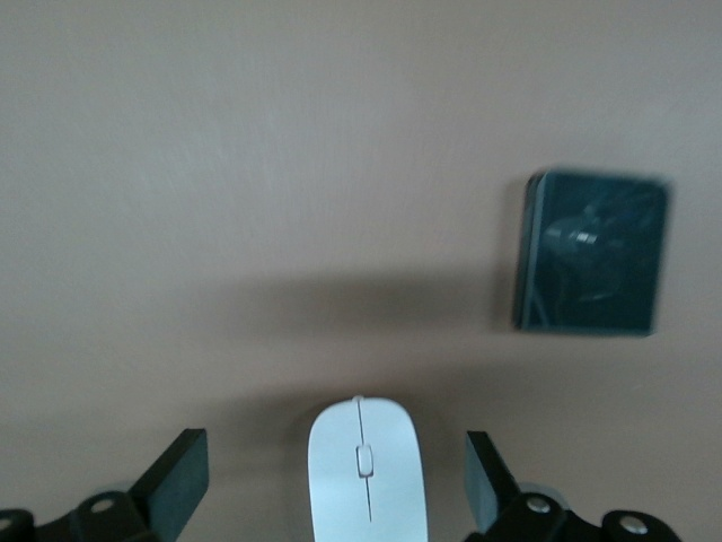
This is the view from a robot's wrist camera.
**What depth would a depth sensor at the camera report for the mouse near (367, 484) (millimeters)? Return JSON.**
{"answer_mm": 220}

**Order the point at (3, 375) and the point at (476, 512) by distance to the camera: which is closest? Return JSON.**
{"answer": "point at (476, 512)"}

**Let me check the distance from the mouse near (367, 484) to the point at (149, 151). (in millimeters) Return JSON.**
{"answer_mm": 195}

